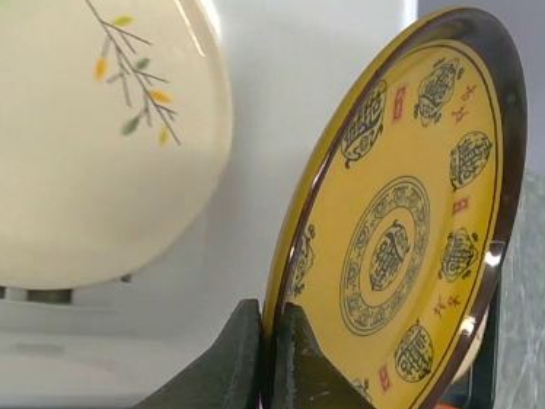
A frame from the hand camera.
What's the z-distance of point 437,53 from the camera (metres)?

0.169 meters

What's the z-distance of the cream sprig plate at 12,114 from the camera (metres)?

0.286 meters

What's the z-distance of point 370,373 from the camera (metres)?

0.201 meters

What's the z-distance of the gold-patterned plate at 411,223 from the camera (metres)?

0.197 meters

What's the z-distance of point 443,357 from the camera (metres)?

0.223 meters

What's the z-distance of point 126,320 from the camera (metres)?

0.333 meters

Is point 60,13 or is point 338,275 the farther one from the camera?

Point 60,13

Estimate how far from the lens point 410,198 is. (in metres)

0.191 meters

